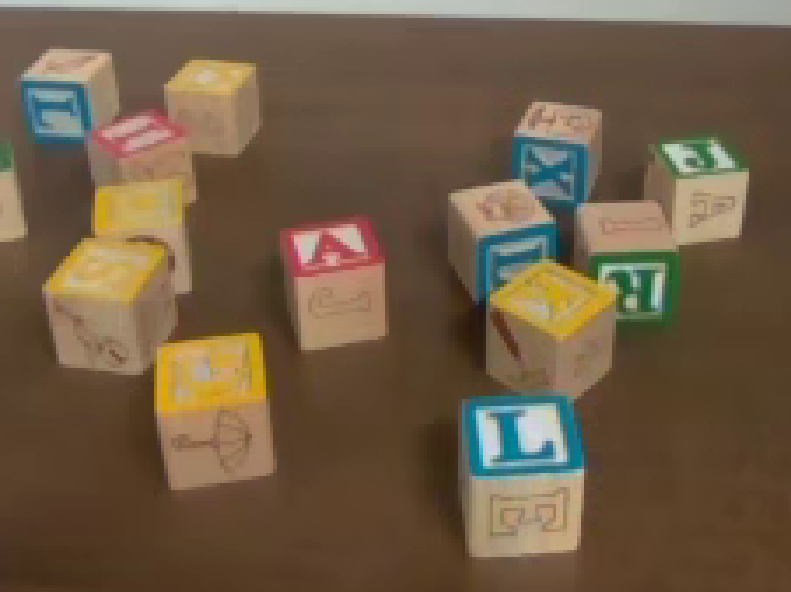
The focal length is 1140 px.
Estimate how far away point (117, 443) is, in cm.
34.1
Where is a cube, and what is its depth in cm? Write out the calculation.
Pixel: (516, 432)
Endpoints: (521, 397), (521, 555)
Span in the image = 555 - 397 = 158 px
True span ≈ 4.2 cm
Distance = focal length × true span / span in the image = 1140 × 4.2 / 158 = 30.3 cm
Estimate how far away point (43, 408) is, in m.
0.354
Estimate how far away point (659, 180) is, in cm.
43.5
